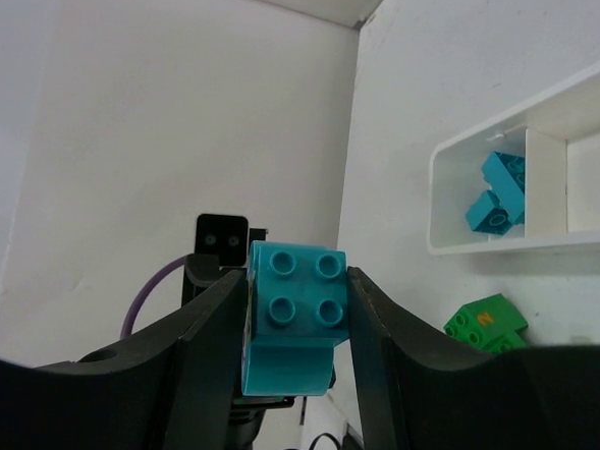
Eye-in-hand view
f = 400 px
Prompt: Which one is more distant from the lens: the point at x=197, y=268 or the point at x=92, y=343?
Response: The point at x=92, y=343.

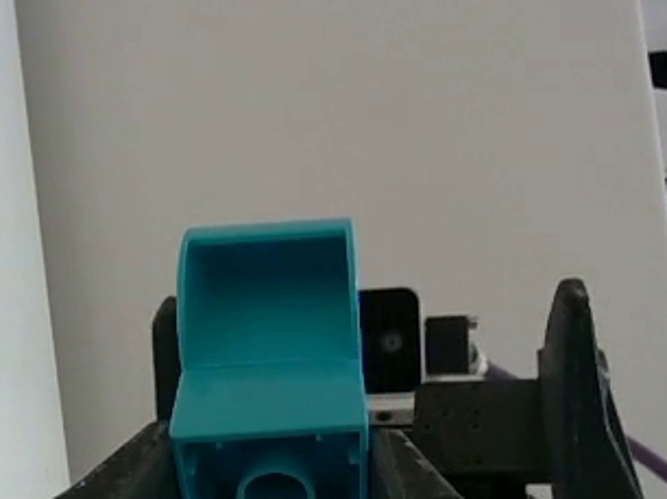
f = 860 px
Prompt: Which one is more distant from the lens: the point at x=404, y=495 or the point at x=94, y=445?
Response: The point at x=94, y=445.

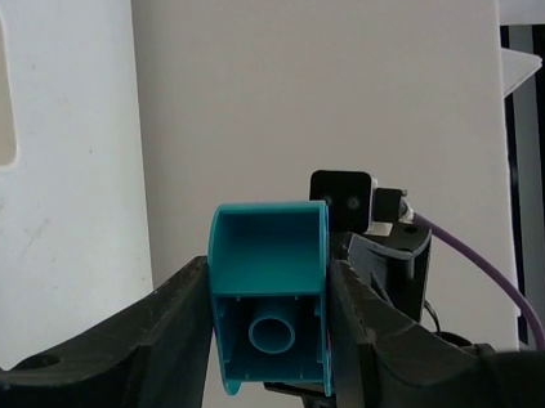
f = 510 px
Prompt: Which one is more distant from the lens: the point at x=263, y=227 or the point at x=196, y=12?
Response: The point at x=196, y=12.

